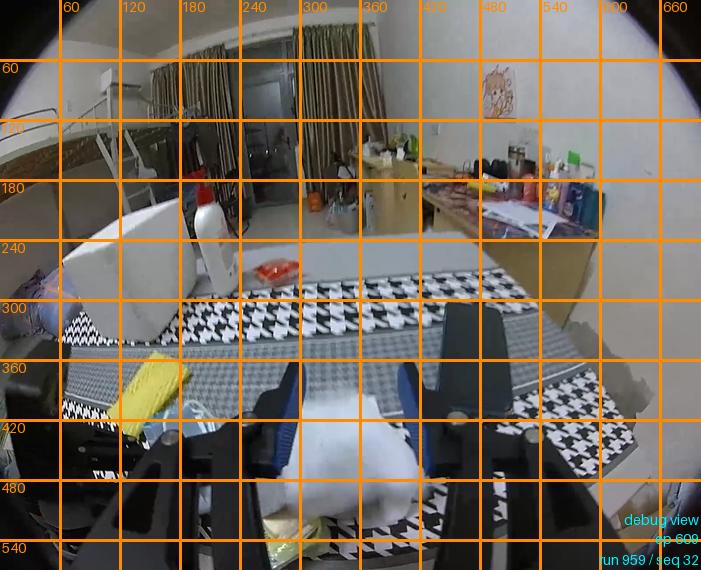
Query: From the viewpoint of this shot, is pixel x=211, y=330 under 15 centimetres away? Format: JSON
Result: {"answer": false}
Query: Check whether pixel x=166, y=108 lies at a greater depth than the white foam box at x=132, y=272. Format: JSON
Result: {"answer": true}
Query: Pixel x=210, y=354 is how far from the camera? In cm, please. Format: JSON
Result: {"answer_cm": 29.1}
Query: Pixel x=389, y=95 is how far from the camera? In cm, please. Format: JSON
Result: {"answer_cm": 263.1}
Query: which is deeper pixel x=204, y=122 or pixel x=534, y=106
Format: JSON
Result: {"answer": "pixel x=204, y=122"}
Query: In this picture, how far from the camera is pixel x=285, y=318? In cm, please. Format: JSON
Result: {"answer_cm": 34.0}
